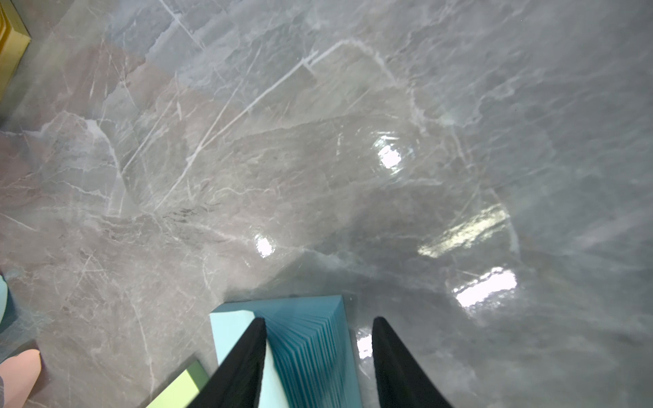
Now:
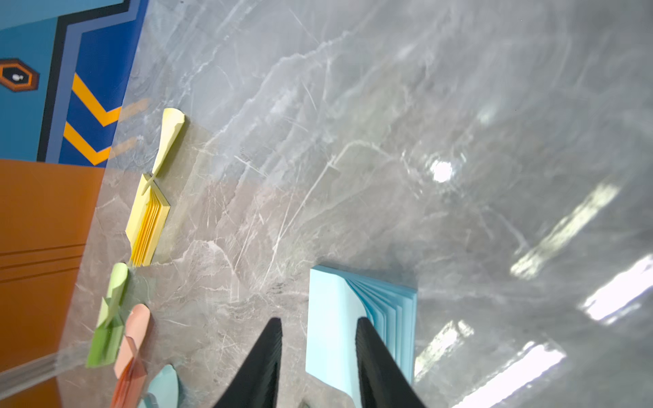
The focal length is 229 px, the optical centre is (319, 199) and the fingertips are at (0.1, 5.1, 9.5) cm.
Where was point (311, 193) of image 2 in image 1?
[264, 98]
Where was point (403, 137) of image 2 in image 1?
[423, 58]
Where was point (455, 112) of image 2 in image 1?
[506, 48]
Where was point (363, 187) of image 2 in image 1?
[342, 112]
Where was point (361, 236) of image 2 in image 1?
[318, 179]
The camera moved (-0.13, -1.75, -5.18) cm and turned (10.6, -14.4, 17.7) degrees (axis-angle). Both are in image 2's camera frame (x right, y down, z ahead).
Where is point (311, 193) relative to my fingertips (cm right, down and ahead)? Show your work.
Match in image 1: (264, 98)
Lens distortion: small, but non-square pixels can throw off triangulation
Depth ≈ 19.2 cm
Right of the camera = (x - centre x) × depth / focal length = (311 - 319) × 19.2 / 229 = -0.7 cm
Down from the camera = (y - centre y) × depth / focal length = (193 - 199) × 19.2 / 229 = -0.5 cm
From the fingertips = (right, down, depth) - fingertips = (-0.7, -0.5, 19.2) - (0.1, 5.1, 9.5) = (-0.8, -5.6, 9.7) cm
Between the fingers? no
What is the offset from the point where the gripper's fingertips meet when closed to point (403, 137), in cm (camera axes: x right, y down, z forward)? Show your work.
Match in image 1: (423, 58)
Lens distortion: small
Corrected for the turn = (423, 58) rotated by (-10.6, 14.4, -17.7) degrees = (440, 64)
Disparity in y = 64 - 137 = -73 px
Pixels from centre = 64 - 199 = -135 px
Depth = (focal length × move down - pixels from centre × move ahead) / disparity = (229 × (-1.75) - (-135) × (-5.18)) / (-73) = (-400.75 - 699.3) / (-73) = -1100.05 / (-73) = 15.1 cm
Right of the camera ≈ 5.6 cm
Down from the camera ≈ -3.8 cm
From the fingertips = (right, down, depth) - fingertips = (5.6, -3.8, 15.1) - (0.1, 5.1, 9.5) = (5.5, -8.9, 5.6) cm
Between the fingers? no
